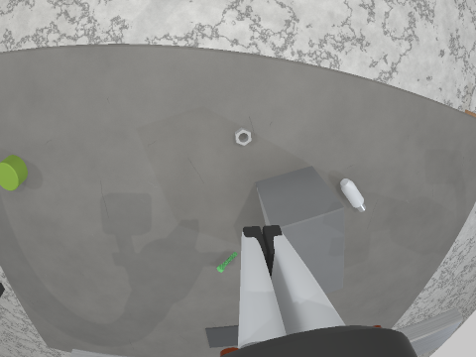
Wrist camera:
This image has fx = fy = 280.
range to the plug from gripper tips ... 18.3 cm
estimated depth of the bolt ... 30.1 cm
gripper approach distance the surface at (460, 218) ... 15.1 cm
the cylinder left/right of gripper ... left
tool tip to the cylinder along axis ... 11.0 cm
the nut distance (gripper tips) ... 13.3 cm
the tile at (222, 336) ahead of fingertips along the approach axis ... 14.7 cm
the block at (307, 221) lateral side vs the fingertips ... right
